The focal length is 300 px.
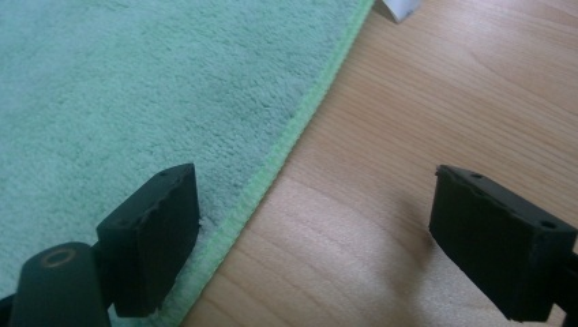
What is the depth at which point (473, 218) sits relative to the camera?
72mm

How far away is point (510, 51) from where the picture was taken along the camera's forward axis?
0.465 feet

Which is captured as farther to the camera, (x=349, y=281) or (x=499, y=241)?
(x=349, y=281)

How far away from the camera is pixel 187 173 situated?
3.19 inches

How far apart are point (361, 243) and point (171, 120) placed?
0.256 feet

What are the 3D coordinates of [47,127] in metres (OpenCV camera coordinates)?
(-0.081, -0.012, 0.099)

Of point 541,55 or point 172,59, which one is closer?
point 172,59

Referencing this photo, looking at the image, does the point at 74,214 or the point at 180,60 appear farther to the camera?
the point at 180,60

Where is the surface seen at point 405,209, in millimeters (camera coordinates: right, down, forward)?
(42, 17, 107)

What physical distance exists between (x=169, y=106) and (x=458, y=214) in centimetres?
9.6

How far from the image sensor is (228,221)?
0.304 ft

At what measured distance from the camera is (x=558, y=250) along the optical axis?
0.06 meters

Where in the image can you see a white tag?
(401, 7)

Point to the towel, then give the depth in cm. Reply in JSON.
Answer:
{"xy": [137, 87], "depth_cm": 10.8}

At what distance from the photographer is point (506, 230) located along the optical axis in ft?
0.21

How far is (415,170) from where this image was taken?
0.11 m

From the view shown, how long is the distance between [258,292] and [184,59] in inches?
3.54

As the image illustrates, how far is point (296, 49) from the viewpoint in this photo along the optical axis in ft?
0.39
